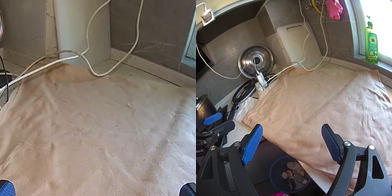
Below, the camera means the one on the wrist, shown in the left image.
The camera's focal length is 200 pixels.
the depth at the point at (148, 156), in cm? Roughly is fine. Around 37 centimetres.
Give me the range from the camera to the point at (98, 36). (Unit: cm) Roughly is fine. I'd say 71 centimetres.
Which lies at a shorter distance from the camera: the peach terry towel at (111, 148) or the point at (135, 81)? The peach terry towel at (111, 148) is nearer the lens.
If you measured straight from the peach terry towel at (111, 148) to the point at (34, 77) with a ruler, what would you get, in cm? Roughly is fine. Best guess: 32 centimetres.
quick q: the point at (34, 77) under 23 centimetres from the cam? Nope.
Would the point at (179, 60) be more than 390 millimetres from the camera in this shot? Yep.
